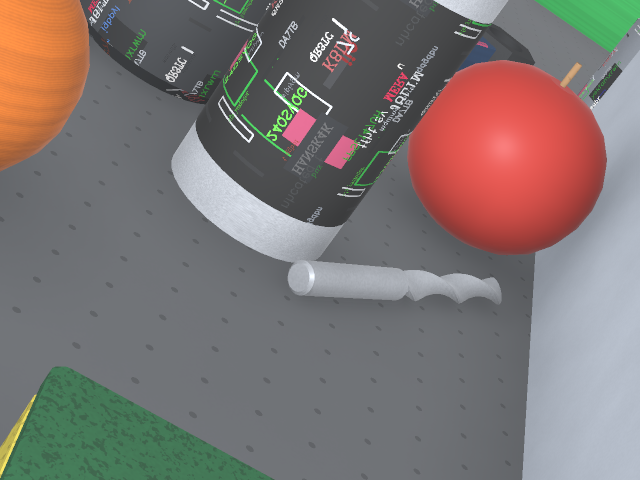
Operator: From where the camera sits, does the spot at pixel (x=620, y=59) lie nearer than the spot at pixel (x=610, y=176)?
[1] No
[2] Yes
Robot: 1
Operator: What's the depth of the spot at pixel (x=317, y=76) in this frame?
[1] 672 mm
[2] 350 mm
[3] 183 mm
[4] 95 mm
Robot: 2
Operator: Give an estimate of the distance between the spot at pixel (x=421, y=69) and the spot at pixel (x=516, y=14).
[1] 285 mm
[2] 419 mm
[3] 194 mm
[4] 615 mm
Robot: 4
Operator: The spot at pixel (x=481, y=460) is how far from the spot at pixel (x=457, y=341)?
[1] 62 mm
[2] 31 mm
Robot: 1
